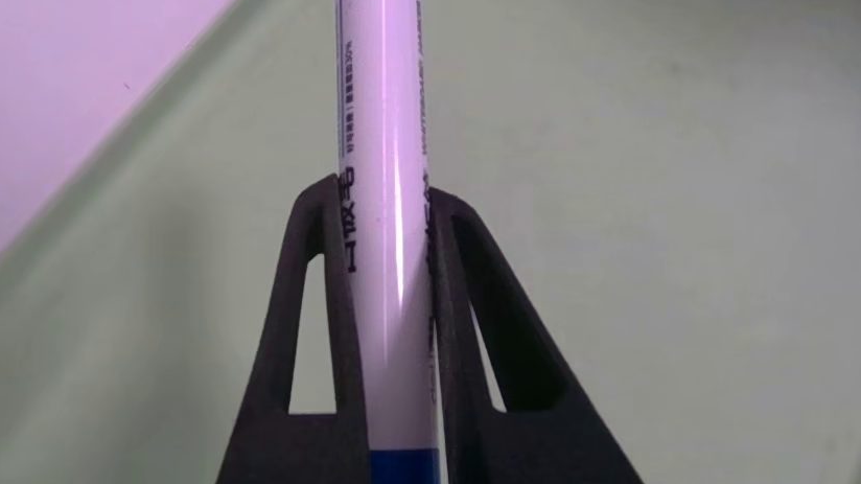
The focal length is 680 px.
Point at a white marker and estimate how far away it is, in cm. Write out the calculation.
Location: (380, 112)
Edges: (340, 205), (427, 200)
Size in the image = sqrt((427 - 340)^2 + (205 - 200)^2) = 87 px
True size: about 1.5 cm
Depth = focal length * true size / size in the image = 680 * 1.5 / 87 = 11.7 cm
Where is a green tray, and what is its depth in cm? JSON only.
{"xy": [707, 162], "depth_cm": 24.2}
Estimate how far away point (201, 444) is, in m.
0.209
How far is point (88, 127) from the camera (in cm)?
25.6
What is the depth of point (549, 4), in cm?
27.1
